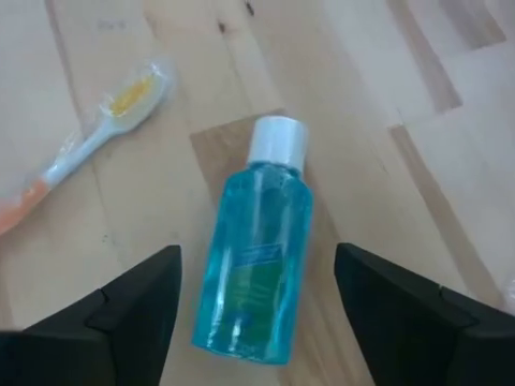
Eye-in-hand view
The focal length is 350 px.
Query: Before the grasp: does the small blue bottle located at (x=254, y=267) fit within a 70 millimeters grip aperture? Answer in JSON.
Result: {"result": true}
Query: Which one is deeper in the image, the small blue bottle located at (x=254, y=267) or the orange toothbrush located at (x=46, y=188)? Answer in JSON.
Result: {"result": "orange toothbrush"}
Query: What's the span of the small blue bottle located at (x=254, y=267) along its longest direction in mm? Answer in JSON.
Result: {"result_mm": 88}
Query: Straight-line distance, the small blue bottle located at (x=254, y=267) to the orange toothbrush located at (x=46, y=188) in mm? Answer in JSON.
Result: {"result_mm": 88}
